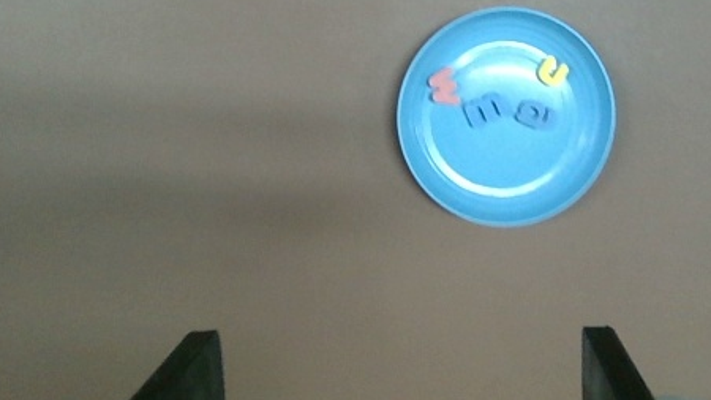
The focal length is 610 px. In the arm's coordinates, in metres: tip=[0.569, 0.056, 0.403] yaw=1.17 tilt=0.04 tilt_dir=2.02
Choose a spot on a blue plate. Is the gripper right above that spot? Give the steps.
Blue plate: pixel (506, 116)
Spot straight below the gripper: (416, 144)
Gap right in the image ~ 0.083 m
Gap up in the image ~ 0.023 m
Image right, in the arm's axes = (cos(yaw), sin(yaw)) = (cos(1.17), sin(1.17)) = (0.390, 0.921)
Image up, in the arm's axes = (-sin(yaw), cos(yaw)) = (-0.921, 0.390)
Move = gap right * image right + gap up * image up = 0.083 * (0.390, 0.921) + 0.023 * (-0.921, 0.390) = (0.011, 0.085) m
Goal = tip + move = (0.569, 0.056) + (0.011, 0.085) = (0.580, 0.141) m
Length of the move = sqrt(0.011**2 + 0.085**2) = 0.086 m
Lined up (within 0.02 m)? 0.086 >= 0.02, so no
